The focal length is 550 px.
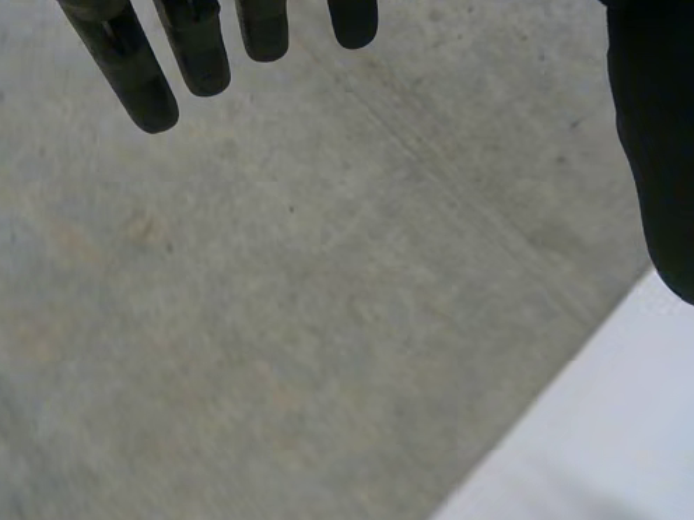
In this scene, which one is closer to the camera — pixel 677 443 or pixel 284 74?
pixel 677 443

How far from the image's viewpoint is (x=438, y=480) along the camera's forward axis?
1.812 ft

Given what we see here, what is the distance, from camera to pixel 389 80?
1.813ft

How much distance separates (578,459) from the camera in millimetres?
461

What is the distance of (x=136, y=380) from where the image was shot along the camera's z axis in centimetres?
52.8

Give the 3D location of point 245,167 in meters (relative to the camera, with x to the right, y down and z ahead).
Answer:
(-0.098, -0.091, 0.539)

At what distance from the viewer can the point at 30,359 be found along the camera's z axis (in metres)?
0.520

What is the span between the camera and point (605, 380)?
0.498 m

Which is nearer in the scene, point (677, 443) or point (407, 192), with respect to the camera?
point (677, 443)

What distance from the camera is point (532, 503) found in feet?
1.512

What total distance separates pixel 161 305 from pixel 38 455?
6.97 inches

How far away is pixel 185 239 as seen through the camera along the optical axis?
0.533 metres

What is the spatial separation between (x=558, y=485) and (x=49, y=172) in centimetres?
53.6

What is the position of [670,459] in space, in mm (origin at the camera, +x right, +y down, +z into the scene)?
(232, 143, 382)

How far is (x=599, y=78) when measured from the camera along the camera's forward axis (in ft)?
1.880

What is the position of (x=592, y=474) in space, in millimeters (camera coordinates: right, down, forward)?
(199, 174, 437)

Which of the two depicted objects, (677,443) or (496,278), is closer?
(677,443)

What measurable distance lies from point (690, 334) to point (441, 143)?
0.941 feet

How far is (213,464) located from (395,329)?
219 millimetres

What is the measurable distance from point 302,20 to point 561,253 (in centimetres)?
35.7

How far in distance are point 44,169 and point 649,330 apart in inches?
22.97
